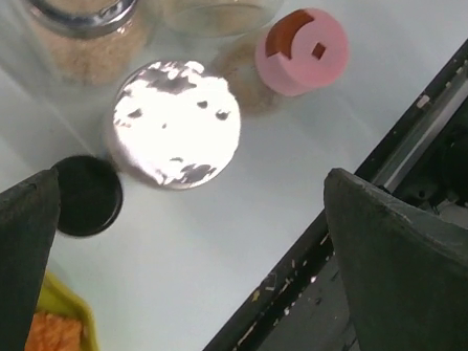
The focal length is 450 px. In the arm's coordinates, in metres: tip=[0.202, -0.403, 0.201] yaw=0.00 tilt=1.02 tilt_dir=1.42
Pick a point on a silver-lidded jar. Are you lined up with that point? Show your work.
Silver-lidded jar: at (172, 121)
Going straight down, the gripper lands at: (168, 179)
Gap right in the picture ≈ 0.001 m
Gap up in the picture ≈ 0.025 m
Picture right, in the arm's axes = (cos(yaw), sin(yaw)) = (cos(0.00), sin(0.00)) = (1.000, 0.000)
Picture up, in the arm's axes = (-sin(yaw), cos(yaw)) = (0.000, 1.000)
Move = gap right * picture right + gap up * picture up = 0.001 * (1.000, 0.000) + 0.025 * (0.000, 1.000) = (0.001, 0.025) m
Goal = tip + move = (0.202, -0.403) + (0.001, 0.025) = (0.203, -0.378) m
Length of the move = sqrt(0.001^2 + 0.025^2) = 0.025 m
Lined up (within 0.02 m)? 0.025 >= 0.02, so no
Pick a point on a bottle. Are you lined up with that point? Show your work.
Bottle: at (286, 59)
Going straight down, the gripper lands at: (168, 179)
Gap right in the picture ≈ 0.075 m
Gap up in the picture ≈ 0.067 m
Picture right, in the arm's axes = (cos(yaw), sin(yaw)) = (cos(0.00), sin(0.00)) = (1.000, 0.000)
Picture up, in the arm's axes = (-sin(yaw), cos(yaw)) = (0.000, 1.000)
Move = gap right * picture right + gap up * picture up = 0.075 * (1.000, 0.000) + 0.067 * (0.000, 1.000) = (0.075, 0.067) m
Goal = tip + move = (0.202, -0.403) + (0.075, 0.067) = (0.277, -0.336) m
Length of the move = sqrt(0.075^2 + 0.067^2) = 0.101 m
Lined up (within 0.02 m)? 0.101 >= 0.02, so no
